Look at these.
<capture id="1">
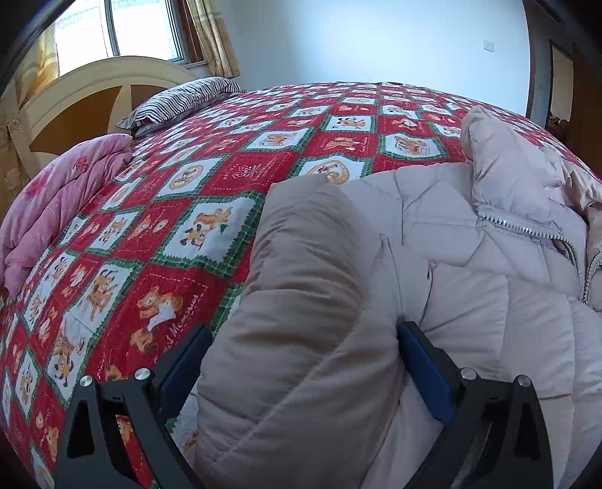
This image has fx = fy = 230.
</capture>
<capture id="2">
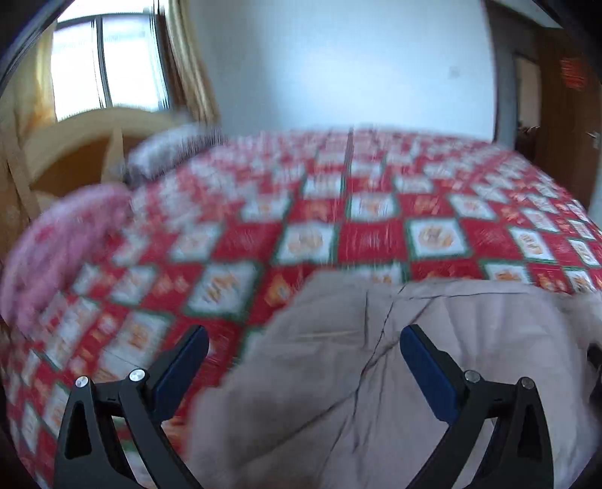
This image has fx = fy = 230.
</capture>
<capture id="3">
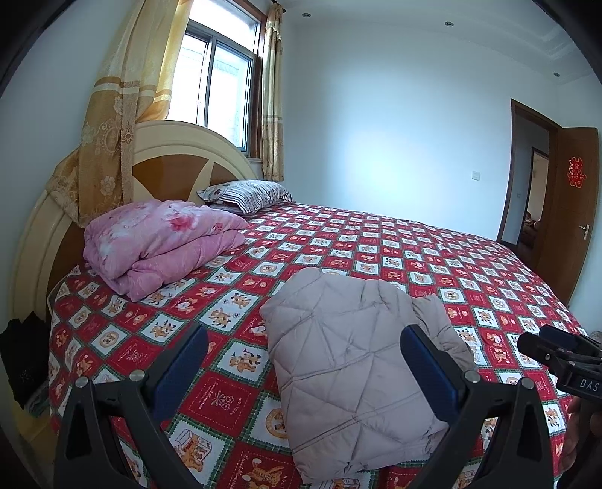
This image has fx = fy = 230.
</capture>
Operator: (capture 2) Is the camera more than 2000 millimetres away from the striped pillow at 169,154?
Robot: No.
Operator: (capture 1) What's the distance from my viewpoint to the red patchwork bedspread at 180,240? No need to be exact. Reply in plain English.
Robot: The depth at the red patchwork bedspread at 180,240 is 188 millimetres.
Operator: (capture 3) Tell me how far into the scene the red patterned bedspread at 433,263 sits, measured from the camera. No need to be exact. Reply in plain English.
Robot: In camera coordinates, the red patterned bedspread at 433,263 has a depth of 805 millimetres.
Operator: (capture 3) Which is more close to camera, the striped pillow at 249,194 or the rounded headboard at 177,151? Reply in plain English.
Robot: Between the rounded headboard at 177,151 and the striped pillow at 249,194, the nearer to the camera turns out to be the rounded headboard.
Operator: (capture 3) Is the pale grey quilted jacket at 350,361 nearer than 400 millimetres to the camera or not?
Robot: Yes.
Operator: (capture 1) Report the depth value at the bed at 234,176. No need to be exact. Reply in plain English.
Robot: The bed at 234,176 lies at roughly 246 millimetres from the camera.
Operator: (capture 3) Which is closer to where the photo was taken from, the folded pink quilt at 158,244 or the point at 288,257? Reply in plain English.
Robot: Measured from the camera, the closer of the folded pink quilt at 158,244 and the point at 288,257 is the folded pink quilt at 158,244.
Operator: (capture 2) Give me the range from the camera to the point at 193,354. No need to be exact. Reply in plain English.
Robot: The photo places the point at 193,354 at a depth of 85 millimetres.
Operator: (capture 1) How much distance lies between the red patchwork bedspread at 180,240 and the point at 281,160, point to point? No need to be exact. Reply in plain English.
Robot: A straight line from the red patchwork bedspread at 180,240 to the point at 281,160 would be 146 millimetres long.
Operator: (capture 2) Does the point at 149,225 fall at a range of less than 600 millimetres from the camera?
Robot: Yes.
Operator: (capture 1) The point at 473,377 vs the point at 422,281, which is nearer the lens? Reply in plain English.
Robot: Comparing the point at 473,377 with the point at 422,281, the nearer to the camera is the point at 473,377.
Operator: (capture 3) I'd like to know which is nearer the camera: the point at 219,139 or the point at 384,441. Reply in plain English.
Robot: Of the point at 219,139 and the point at 384,441, the shallower in depth is the point at 384,441.
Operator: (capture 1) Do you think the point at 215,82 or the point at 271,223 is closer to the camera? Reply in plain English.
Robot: Between the point at 271,223 and the point at 215,82, the nearer to the camera turns out to be the point at 271,223.
